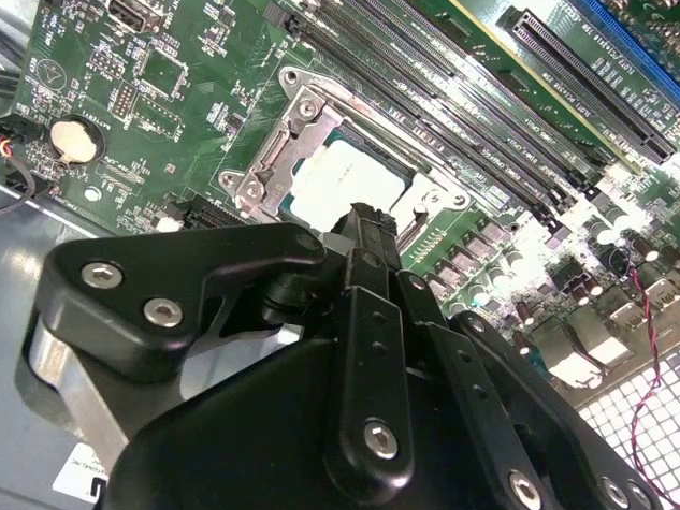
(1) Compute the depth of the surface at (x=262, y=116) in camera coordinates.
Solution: 7.3 inches
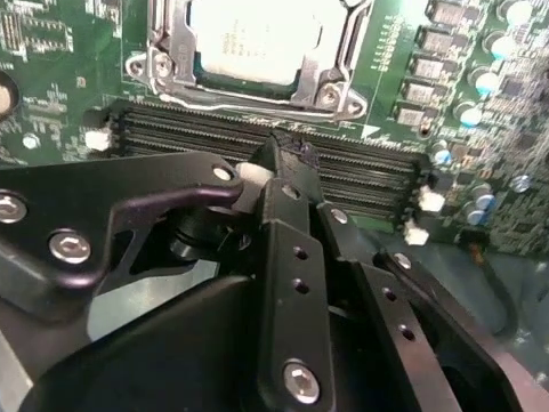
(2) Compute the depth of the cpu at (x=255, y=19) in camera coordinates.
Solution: 6.5 inches
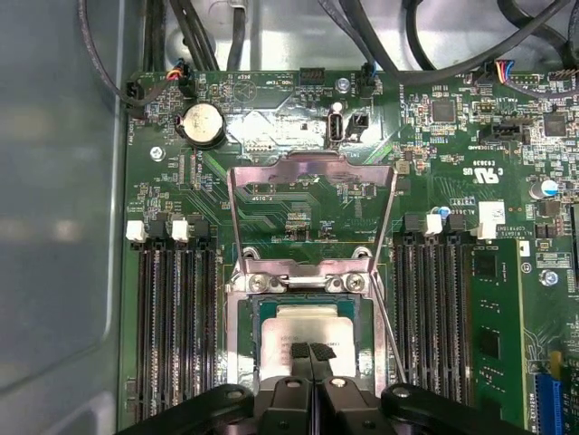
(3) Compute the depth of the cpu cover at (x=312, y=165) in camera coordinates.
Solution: 4.9 inches
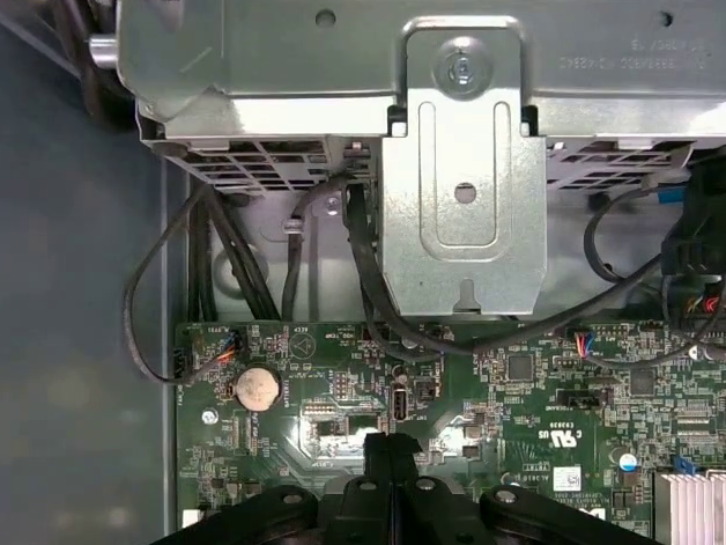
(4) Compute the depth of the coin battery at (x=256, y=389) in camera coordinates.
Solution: 8.2 inches
